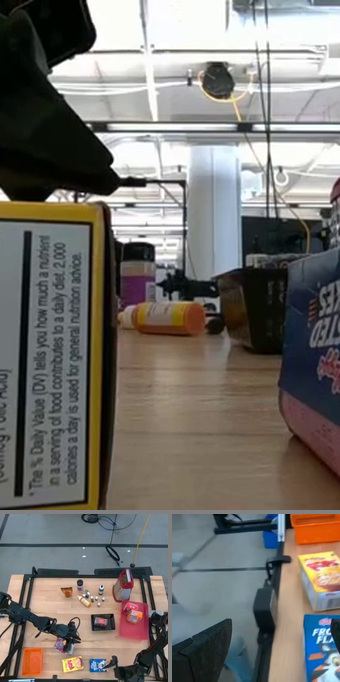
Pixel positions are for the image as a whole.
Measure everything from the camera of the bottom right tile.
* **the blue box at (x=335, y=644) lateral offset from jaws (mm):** right 36
